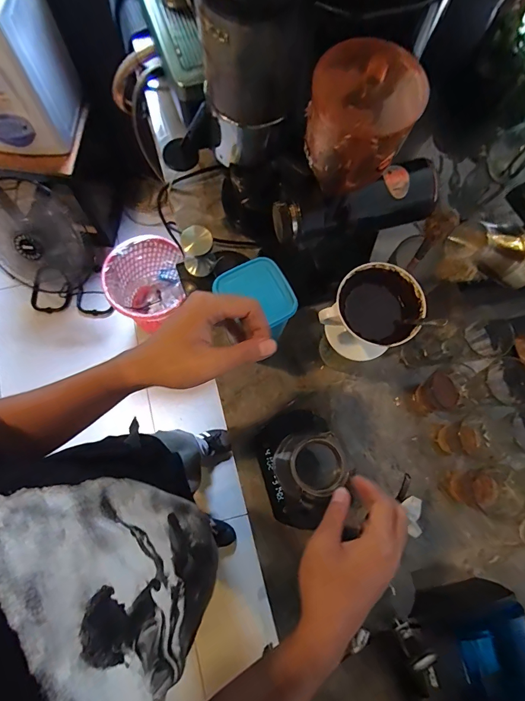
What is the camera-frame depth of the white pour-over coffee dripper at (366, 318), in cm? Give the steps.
Edges: (325, 337), (421, 287)
Physical span parallel to the image plane ≈ 15.4 cm
Span in the image = √((421 - 325)² + (337 - 287)²) = 108 px
Focal length ≈ 360 px
Distance from the camera = focal length × physical span / span in the image = 360 × 15.4 / 108 = 51.3 cm
